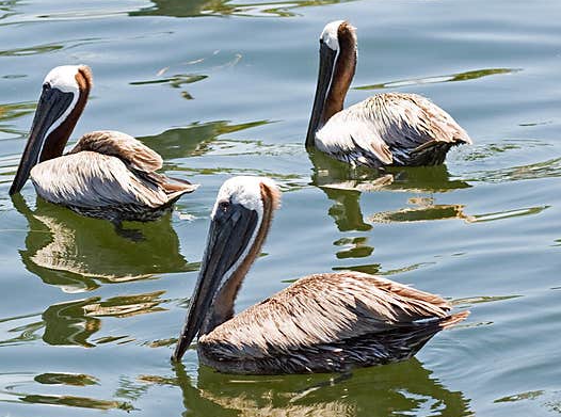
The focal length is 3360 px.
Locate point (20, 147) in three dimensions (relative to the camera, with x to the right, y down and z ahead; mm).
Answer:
(-1444, -338, 18654)

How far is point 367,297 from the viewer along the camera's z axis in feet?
39.3

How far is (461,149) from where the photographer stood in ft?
58.2

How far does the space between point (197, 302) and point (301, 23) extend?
32.6 feet

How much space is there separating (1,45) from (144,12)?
1468mm

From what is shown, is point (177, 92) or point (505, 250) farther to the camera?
point (177, 92)

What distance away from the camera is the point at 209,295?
41.4 ft

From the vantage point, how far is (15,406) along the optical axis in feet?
38.0

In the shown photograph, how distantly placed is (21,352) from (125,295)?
1345 mm

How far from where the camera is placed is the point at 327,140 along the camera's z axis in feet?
58.0

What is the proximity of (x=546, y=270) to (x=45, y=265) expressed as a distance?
250cm

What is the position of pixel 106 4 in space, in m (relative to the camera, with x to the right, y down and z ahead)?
(-1.22, -1.43, 23.49)

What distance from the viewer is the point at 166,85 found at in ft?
65.9

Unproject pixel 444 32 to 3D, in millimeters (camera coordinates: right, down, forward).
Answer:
(1059, -1138, 21766)

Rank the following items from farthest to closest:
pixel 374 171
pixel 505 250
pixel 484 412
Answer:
pixel 374 171, pixel 505 250, pixel 484 412

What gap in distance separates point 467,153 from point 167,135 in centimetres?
179

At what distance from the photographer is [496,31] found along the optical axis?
2166cm

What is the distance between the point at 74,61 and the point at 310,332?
368 inches

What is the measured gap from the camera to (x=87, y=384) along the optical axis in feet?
39.3

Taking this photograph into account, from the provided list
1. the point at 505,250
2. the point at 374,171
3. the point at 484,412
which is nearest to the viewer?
the point at 484,412

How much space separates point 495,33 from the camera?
21.6 metres
